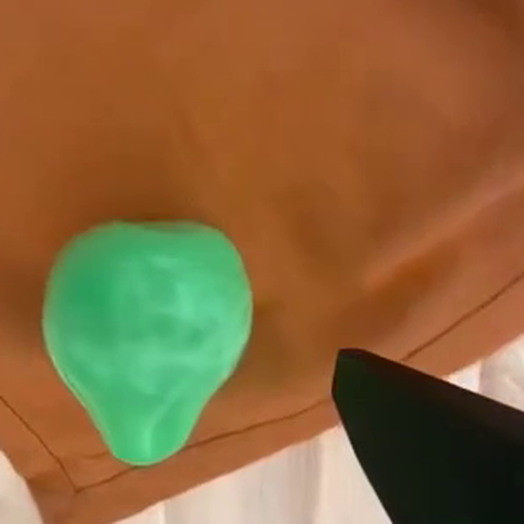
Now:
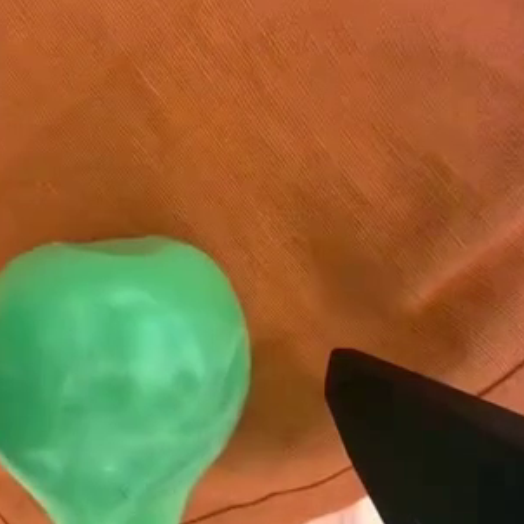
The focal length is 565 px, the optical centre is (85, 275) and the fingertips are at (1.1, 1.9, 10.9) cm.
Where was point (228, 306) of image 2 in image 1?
[239, 271]
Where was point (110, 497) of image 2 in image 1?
[147, 404]
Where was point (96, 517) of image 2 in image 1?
[135, 419]
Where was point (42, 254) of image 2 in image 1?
[110, 228]
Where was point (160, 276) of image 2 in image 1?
[193, 248]
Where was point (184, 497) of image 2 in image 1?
[199, 410]
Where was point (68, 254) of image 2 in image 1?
[129, 229]
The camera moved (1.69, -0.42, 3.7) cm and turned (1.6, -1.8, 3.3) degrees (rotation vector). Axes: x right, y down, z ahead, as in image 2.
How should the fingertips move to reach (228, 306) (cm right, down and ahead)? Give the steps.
In image 1: (239, 271)
Lens distortion: small
Without the rotation = (239, 271) rotated by (-1.6, 1.8, -3.3) degrees = (258, 277)
Parallax in x = 258 - 228 = 30 px
Pixels from centre = 258 - 85 = 173 px
Depth = (focal length * move right - pixels from centre * move ahead) / parallax = (565 * 1.69 - 173 * 3.7) / 30 = (954.85 - 640.1) / 30 = 314.75 / 30 = 10.5 cm
Right of the camera = (x - centre x) * depth / focal length = (228 - 85) * 10.5 / 565 = 2.7 cm
Down from the camera = (y - centre y) * depth / focal length = (306 - 275) * 10.5 / 565 = 0.6 cm
From the fingertips = (right, down, depth) - fingertips = (2.7, 0.6, 10.5) - (1.1, 1.9, 10.9) = (1.6, -1.3, -0.4) cm
Between the fingers? maybe
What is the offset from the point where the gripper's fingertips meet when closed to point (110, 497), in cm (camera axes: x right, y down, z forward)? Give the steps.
In image 1: (147, 404)
Lens distortion: small
Without the rotation = (147, 404) rotated by (-1.6, 1.8, -3.3) degrees = (173, 417)
Parallax in y = 417 - 497 = -80 px
Pixels from centre = 417 - 275 = 142 px
Depth = (focal length * move down - pixels from centre * move ahead) / parallax = (565 * (-0.42) - 142 * 3.7) / (-80) = (-237.3 - 525.4) / (-80) = -762.7 / (-80) = 9.5 cm
Right of the camera = (x - centre x) * depth / focal length = (110 - 85) * 9.5 / 565 = 0.4 cm
Down from the camera = (y - centre y) * depth / focal length = (497 - 275) * 9.5 / 565 = 3.7 cm
From the fingertips = (right, down, depth) - fingertips = (0.4, 3.7, 9.5) - (1.1, 1.9, 10.9) = (-0.7, 1.8, -1.4) cm
Between the fingers? maybe
